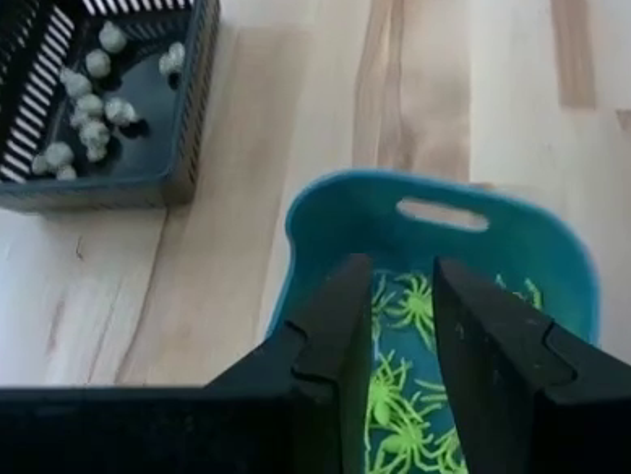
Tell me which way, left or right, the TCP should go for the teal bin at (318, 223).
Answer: left
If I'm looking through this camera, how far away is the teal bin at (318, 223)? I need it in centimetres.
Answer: about 19.5cm
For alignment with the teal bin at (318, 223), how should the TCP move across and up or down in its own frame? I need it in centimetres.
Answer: left by 2.4cm; down by 2.4cm
